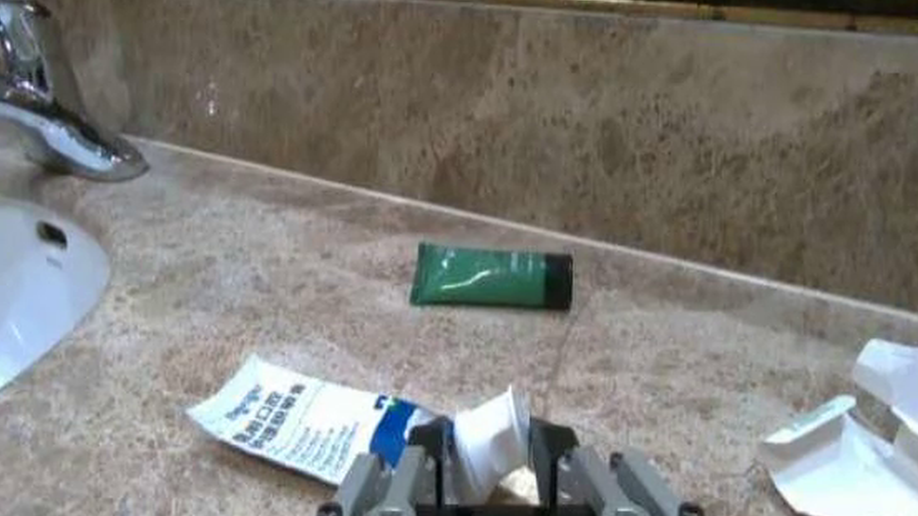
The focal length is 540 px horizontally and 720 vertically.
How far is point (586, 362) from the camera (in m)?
0.298
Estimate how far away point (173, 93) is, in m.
0.540
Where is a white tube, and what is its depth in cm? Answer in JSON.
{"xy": [317, 423], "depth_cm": 25.4}
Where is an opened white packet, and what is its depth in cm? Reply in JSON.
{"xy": [898, 450], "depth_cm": 23.5}
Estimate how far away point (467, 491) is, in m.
0.202
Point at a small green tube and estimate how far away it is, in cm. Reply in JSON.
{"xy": [492, 277], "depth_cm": 33.6}
